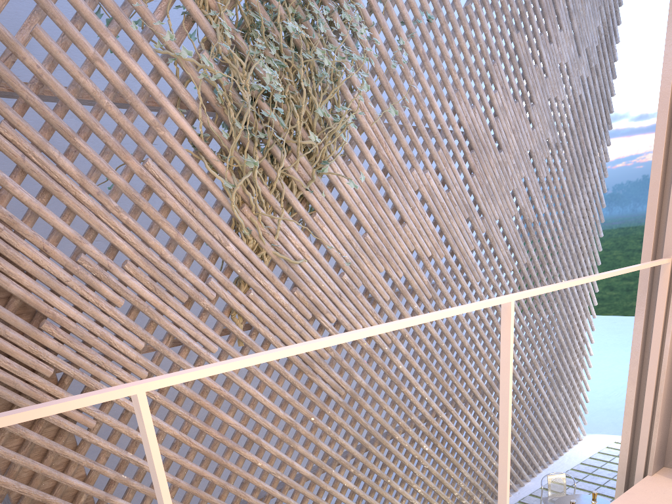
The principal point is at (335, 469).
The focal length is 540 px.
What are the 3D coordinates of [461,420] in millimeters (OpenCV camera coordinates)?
(814, -312, 3498)

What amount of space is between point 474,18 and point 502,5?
341 millimetres

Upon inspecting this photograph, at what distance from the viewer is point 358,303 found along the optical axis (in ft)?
8.48

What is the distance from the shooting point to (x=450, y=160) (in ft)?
9.44

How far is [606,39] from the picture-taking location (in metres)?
3.93

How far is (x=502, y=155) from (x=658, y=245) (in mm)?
2539

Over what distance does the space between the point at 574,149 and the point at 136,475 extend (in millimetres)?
3863

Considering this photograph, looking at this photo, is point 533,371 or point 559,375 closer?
point 533,371

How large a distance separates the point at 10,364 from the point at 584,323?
4.53 meters

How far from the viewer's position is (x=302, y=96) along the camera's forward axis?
2.04 m

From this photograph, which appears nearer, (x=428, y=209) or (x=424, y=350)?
(x=428, y=209)

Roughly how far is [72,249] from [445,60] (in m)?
2.18

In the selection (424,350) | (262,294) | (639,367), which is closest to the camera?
(639,367)

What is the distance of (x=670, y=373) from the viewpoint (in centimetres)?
120

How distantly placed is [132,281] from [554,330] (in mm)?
3633

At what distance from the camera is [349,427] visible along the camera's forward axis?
2714mm

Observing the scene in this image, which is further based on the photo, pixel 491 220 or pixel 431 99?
pixel 491 220

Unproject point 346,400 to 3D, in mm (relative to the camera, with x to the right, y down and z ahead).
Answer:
(85, -571, 4506)

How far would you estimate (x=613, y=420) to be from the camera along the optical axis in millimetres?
5642

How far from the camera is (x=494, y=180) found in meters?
3.22

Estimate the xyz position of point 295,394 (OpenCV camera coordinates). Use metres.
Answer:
(-0.31, -0.58, 4.16)

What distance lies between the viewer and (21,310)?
5.41 ft

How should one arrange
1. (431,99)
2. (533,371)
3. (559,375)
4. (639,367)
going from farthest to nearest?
1. (559,375)
2. (533,371)
3. (431,99)
4. (639,367)
